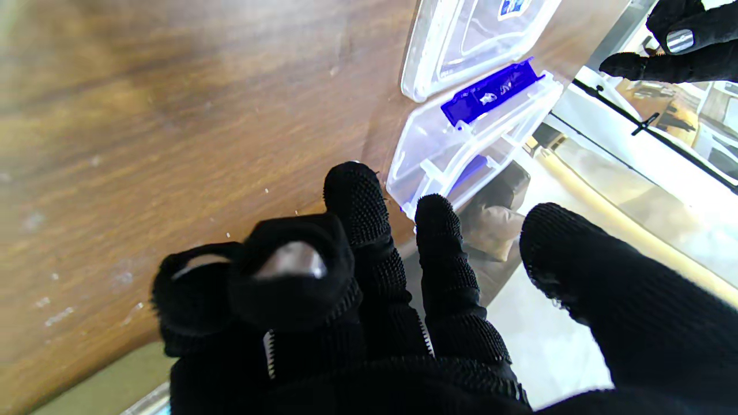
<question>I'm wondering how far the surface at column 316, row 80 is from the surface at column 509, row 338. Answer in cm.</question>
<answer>approx. 62.0 cm</answer>
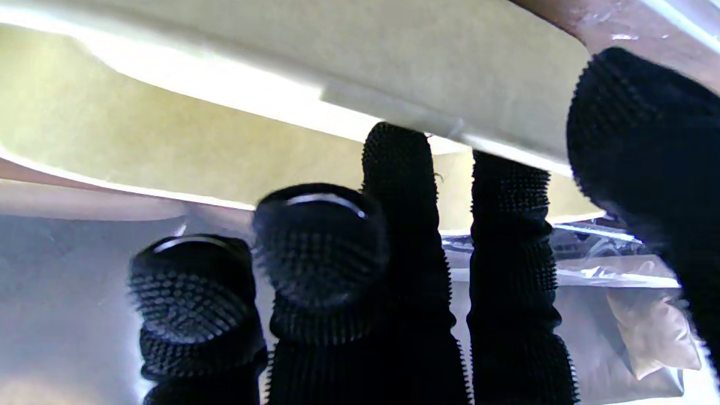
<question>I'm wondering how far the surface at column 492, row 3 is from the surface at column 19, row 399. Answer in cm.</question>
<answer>approx. 47.9 cm</answer>
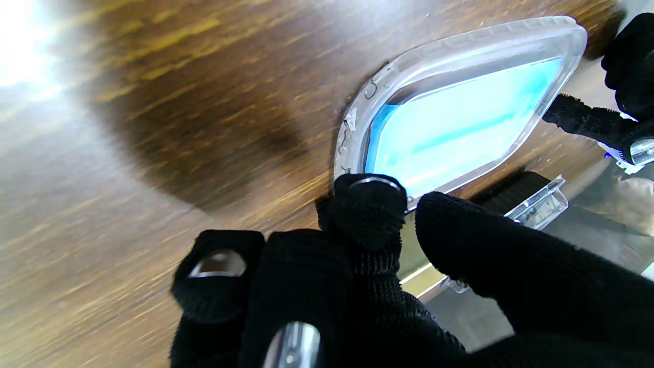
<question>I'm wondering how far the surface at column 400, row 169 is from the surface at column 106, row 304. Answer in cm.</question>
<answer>approx. 15.9 cm</answer>
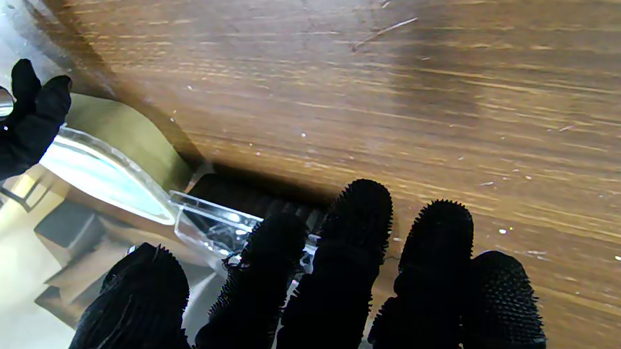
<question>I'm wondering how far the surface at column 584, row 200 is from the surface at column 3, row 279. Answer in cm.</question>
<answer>approx. 96.7 cm</answer>
